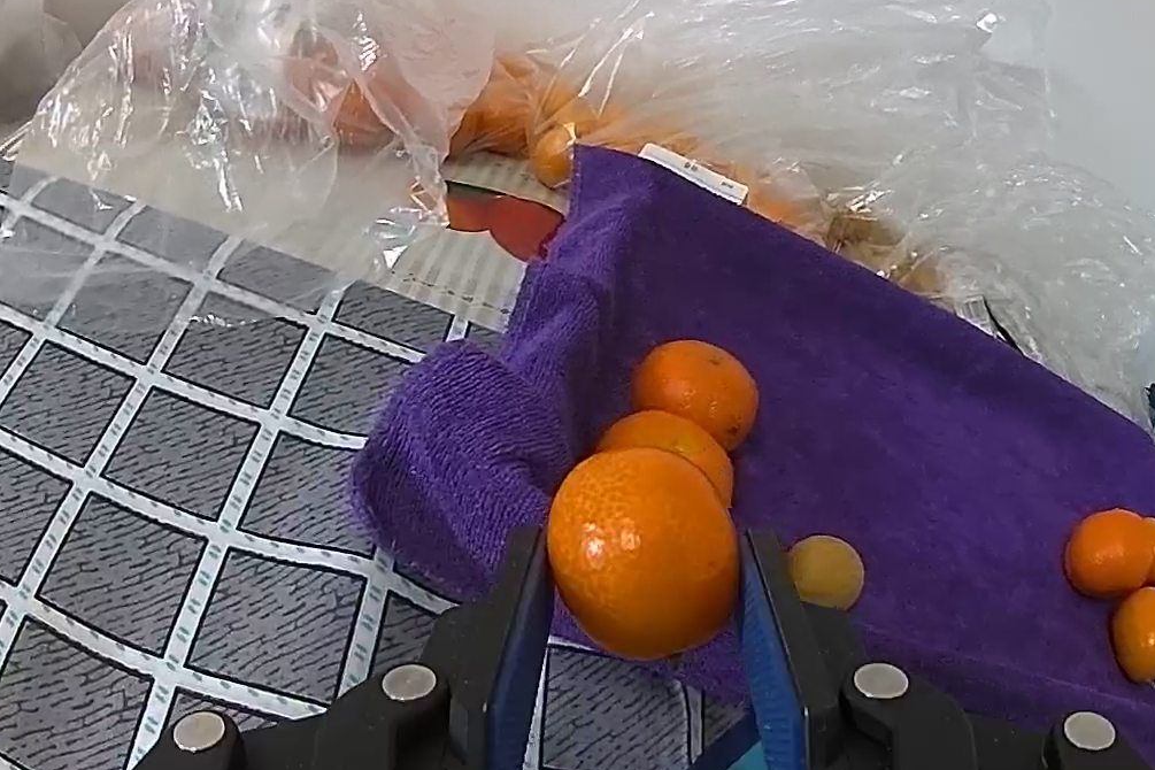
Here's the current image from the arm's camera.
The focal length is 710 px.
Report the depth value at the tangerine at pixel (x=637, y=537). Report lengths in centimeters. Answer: 10.4 cm.
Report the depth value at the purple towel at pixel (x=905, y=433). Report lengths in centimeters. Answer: 29.2 cm.
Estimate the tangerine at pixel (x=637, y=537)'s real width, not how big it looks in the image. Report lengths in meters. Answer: 0.030 m.
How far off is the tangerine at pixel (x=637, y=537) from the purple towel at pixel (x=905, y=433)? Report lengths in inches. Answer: 8.7 in.
